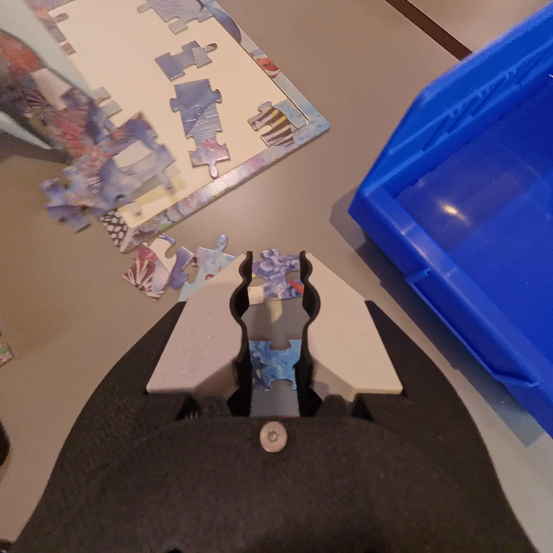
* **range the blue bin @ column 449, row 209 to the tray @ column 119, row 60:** 34.4 centimetres
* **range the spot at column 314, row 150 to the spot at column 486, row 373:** 22.4 centimetres
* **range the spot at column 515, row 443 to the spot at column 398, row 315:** 11.1 centimetres
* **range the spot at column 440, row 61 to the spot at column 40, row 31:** 33.7 centimetres
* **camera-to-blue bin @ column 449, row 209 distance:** 19.7 centimetres
